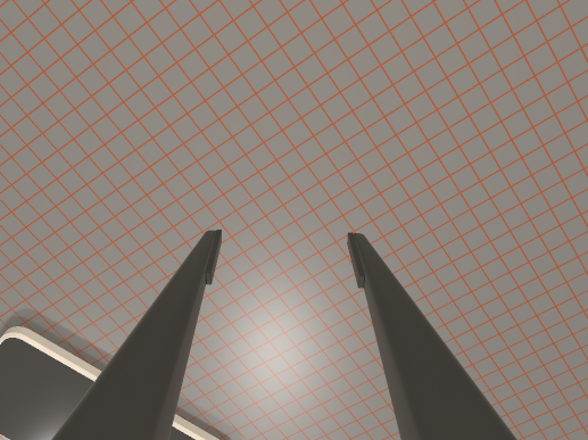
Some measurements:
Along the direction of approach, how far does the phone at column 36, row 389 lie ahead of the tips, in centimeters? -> 7.8
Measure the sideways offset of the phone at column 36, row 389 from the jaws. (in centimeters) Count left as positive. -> 13.4
